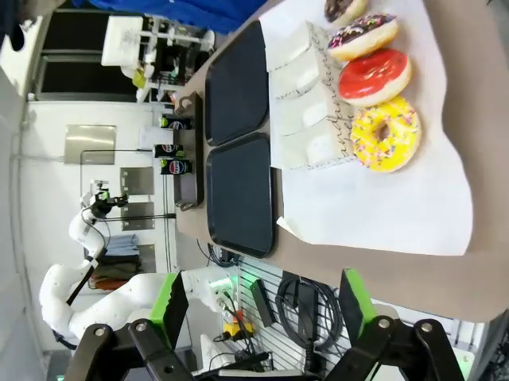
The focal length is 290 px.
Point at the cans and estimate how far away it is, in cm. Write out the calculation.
Location: (173, 148)
Edges: (154, 150), (183, 150)
Size in the image = 183 − 154 = 29 px
Physical size ≈ 10.8 cm
Distance from the camera = focal length × physical size ÷ size in the image = 290 × 10.8 ÷ 29 = 108.0 cm
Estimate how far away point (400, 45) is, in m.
0.29
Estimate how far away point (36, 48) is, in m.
2.76
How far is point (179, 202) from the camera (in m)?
1.09
